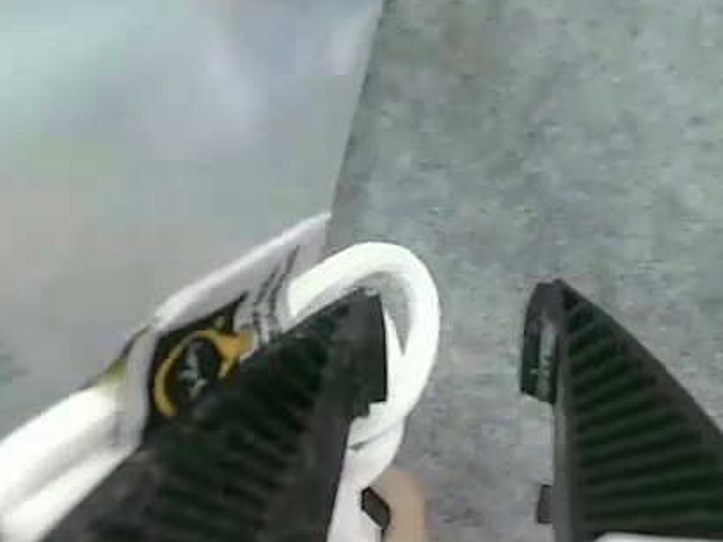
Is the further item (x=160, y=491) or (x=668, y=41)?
(x=668, y=41)

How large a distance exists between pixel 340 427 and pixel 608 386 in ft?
0.12

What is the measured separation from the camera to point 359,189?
0.23 meters

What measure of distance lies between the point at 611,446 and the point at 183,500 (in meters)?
0.05

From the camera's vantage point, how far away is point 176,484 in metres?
0.09

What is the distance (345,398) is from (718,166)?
157 mm

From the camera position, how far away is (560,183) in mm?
226

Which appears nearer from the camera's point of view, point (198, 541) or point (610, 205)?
point (198, 541)

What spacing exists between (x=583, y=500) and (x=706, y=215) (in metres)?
0.16

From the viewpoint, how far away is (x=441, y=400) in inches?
9.85

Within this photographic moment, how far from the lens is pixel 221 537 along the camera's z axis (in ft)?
0.28

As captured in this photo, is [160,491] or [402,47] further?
[402,47]

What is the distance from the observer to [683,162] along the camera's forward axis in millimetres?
223

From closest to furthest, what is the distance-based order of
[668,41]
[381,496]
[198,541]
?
[198,541] → [668,41] → [381,496]

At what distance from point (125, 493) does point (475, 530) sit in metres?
0.19

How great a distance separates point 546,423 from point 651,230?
6.9cm

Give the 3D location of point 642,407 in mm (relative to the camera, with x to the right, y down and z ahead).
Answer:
(37, 18, 104)

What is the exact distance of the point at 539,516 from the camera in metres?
0.26

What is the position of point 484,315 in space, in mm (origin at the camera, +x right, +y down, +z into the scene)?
(37, 13, 240)

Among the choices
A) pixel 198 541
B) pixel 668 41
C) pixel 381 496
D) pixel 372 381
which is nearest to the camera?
pixel 198 541

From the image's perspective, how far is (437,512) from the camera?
0.866 ft

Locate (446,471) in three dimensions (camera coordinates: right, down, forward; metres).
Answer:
(0.027, 0.063, 0.259)

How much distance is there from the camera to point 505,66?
0.21 metres
